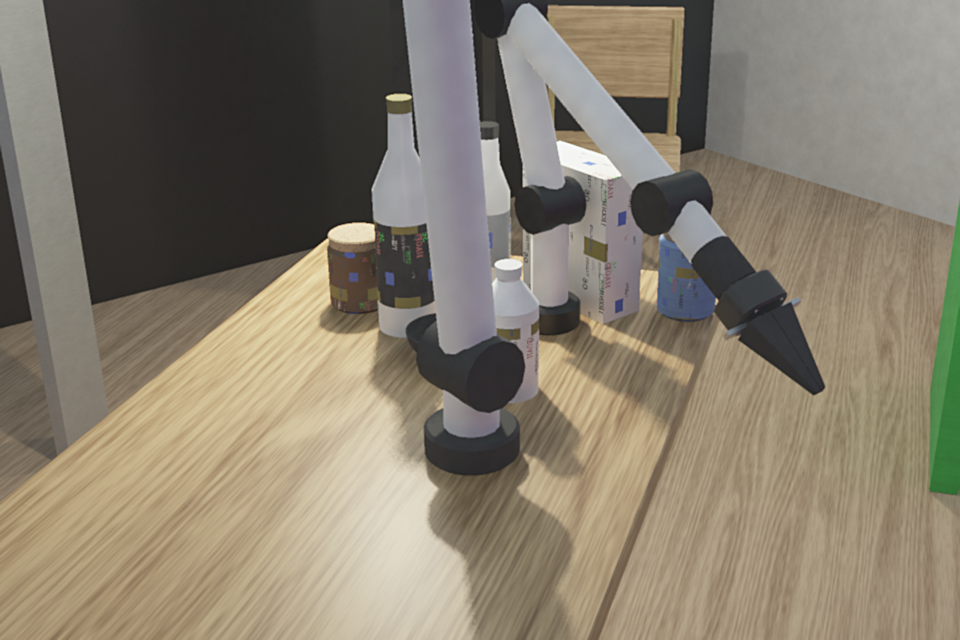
(1) Let me know how far beyond the bottle at column 401, row 227 pixel column 97, row 212 sits along the viewing direction.
Solution: Around 2.25 metres, I think.
(2) how far away is the jar at column 352, row 268 from the camera in this shot
Solution: The camera is 1.60 metres from the jar at column 352, row 268.
(3) Please tell me the depth of pixel column 401, row 305 as seen from the camera.
Solution: The camera is 1.55 metres from pixel column 401, row 305.
(4) So how far away from us is pixel column 858, row 396 in this picture?
Solution: Estimated at 3.23 metres.
(5) How far is pixel column 401, row 305 from pixel column 858, row 396?
Solution: 2.02 metres or so.
(6) How far does the bottle at column 401, row 227 sit from the jar at column 352, row 268?
Solution: Around 0.13 metres.
(7) So how far away from us is pixel column 461, row 8 in this picture?
Solution: Estimated at 1.08 metres.
(8) What depth would a depth sensor at the camera report for pixel column 810, row 363?
Solution: 1.25 metres or so.
